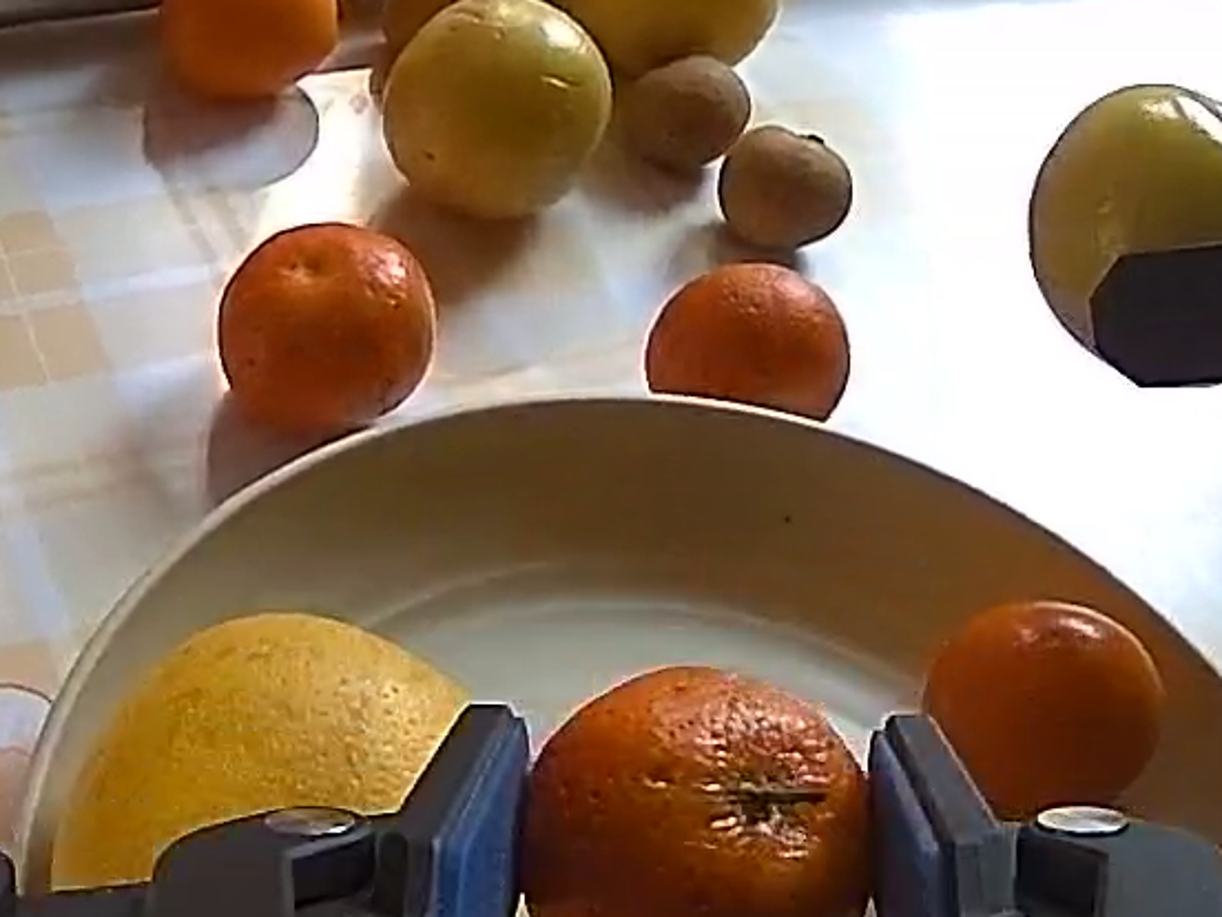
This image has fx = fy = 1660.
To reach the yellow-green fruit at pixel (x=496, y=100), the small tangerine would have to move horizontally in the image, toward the left.
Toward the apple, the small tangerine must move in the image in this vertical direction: up.
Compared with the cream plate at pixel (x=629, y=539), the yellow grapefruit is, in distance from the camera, closer.
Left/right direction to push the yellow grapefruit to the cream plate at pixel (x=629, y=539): right.
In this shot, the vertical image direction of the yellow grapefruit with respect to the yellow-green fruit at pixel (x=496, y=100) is down.
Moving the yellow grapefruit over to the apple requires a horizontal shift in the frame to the right.
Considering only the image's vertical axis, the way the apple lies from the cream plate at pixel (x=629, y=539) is up.
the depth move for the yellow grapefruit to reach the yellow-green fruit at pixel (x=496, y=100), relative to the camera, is farther
